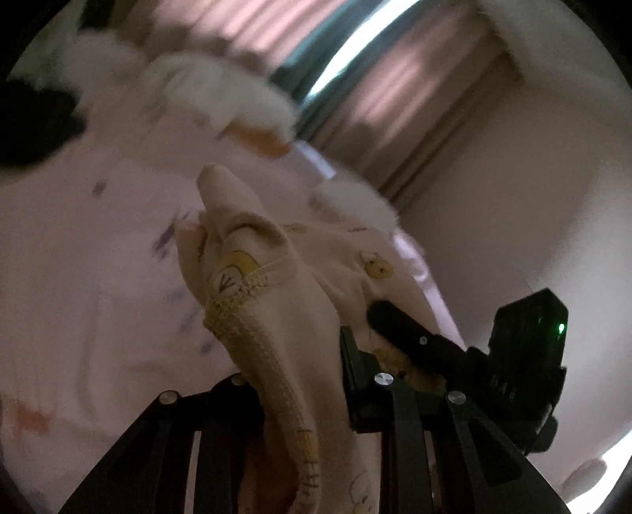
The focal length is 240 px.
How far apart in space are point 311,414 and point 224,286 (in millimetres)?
52

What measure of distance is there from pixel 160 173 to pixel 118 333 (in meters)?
0.368

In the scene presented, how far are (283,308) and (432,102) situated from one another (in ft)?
5.562

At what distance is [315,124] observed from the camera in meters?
1.163

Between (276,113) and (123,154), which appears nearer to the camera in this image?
(123,154)

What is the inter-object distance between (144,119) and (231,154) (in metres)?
0.265

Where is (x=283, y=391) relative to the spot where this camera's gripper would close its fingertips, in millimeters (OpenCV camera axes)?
(-10, 4, -61)

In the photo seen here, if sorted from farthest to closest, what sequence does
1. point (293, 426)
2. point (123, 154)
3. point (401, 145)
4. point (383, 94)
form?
point (401, 145) > point (383, 94) > point (123, 154) > point (293, 426)

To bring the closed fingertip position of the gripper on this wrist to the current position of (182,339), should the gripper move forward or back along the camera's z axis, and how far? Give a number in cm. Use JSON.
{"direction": "forward", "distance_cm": 9.6}

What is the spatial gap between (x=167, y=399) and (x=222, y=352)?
0.199 meters

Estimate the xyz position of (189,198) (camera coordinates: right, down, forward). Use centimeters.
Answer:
(-24.2, -13.5, 40.7)

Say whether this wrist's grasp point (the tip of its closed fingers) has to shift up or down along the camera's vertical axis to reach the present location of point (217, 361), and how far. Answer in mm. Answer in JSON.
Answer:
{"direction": "down", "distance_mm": 64}

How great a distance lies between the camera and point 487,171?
115.4cm

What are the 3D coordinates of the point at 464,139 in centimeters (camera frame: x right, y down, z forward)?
(104.1, -90.7, 129.6)

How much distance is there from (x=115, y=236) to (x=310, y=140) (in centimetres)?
121.7

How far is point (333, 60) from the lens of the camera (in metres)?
0.922

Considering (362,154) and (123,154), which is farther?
(362,154)

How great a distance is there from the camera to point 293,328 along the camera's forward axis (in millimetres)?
83

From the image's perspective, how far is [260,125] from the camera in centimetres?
62.5

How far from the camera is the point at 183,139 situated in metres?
0.468

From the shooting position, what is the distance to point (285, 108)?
67.9 centimetres

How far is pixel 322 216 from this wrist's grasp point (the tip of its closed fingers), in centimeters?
53.2

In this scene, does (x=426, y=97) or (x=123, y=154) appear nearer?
(x=123, y=154)

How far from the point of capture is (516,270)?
965 millimetres

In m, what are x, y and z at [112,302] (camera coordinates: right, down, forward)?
(-0.218, 0.035, 0.191)

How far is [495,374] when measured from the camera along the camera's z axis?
0.349 ft

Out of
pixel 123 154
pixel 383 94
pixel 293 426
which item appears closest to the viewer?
pixel 293 426
